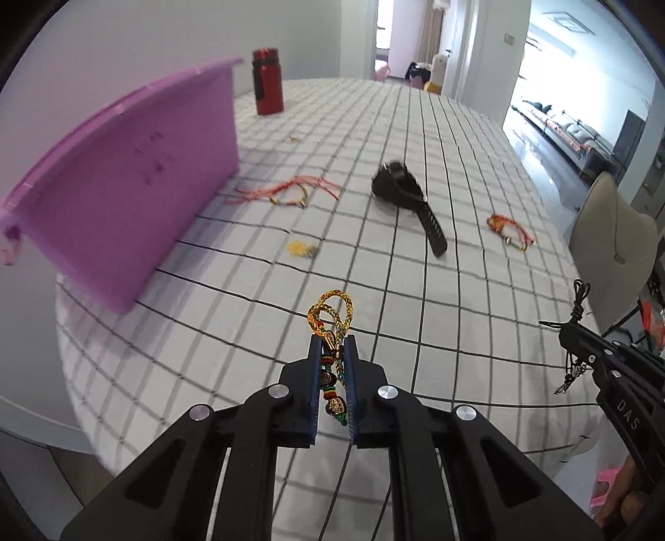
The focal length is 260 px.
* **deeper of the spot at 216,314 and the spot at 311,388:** the spot at 216,314
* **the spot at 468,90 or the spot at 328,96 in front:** the spot at 328,96
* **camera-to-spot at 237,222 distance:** 29.5cm
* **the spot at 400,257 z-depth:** 26.7cm
